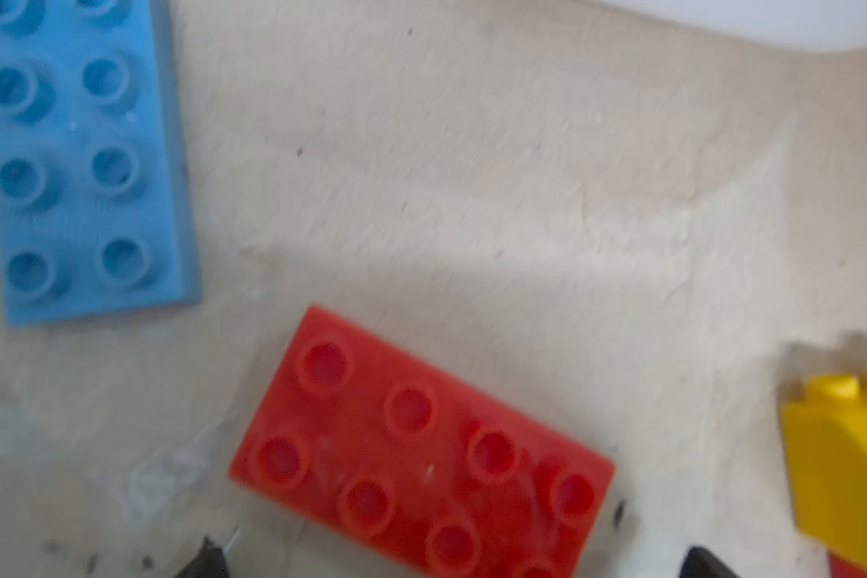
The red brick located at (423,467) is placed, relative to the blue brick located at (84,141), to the right in this shot.
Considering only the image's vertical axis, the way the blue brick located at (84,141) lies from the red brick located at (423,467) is up.
